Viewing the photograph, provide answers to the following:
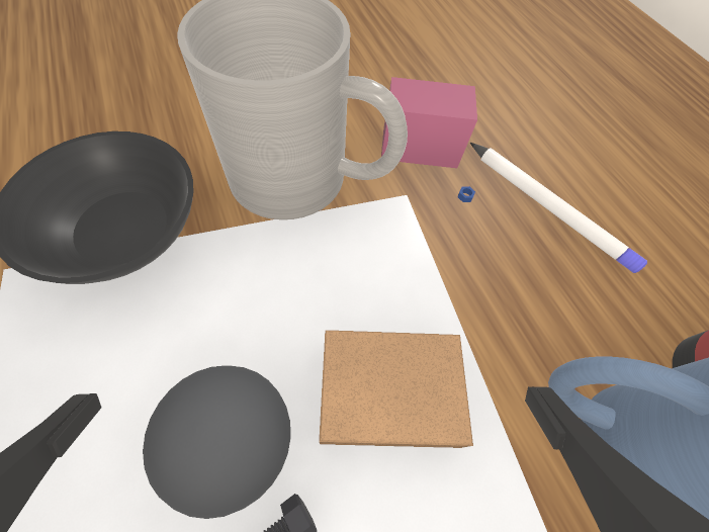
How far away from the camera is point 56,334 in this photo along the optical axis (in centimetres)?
20.0

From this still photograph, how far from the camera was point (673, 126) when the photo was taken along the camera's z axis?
307 millimetres

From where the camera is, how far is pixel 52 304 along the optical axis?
20.7 centimetres

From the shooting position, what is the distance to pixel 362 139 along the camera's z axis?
11.07 inches

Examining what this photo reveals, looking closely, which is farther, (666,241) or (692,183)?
(692,183)

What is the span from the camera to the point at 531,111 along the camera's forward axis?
0.306 metres

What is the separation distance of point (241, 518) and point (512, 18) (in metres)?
0.452

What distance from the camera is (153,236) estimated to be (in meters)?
0.227

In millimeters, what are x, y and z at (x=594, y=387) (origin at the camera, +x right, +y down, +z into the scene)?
(128, 65, 203)

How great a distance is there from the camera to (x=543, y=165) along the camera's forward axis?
0.279m

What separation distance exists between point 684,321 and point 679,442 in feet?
0.404

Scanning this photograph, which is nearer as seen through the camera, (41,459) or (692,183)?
(41,459)

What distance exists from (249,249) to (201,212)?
1.68 inches

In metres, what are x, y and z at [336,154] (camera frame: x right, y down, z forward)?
(-0.011, -0.065, 0.219)

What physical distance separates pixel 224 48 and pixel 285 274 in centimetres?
12.9

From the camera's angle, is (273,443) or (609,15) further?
(609,15)

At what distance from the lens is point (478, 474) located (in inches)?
7.09

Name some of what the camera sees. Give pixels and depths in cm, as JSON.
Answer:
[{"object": "block", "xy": [434, 120], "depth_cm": 23.9}, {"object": "ball", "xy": [216, 441], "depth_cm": 13.0}, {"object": "nut", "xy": [467, 191], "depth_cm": 26.0}, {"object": "mug", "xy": [651, 419], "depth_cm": 15.0}, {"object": "bowl", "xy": [92, 208], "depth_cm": 23.4}, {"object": "box", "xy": [393, 390], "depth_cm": 17.7}]
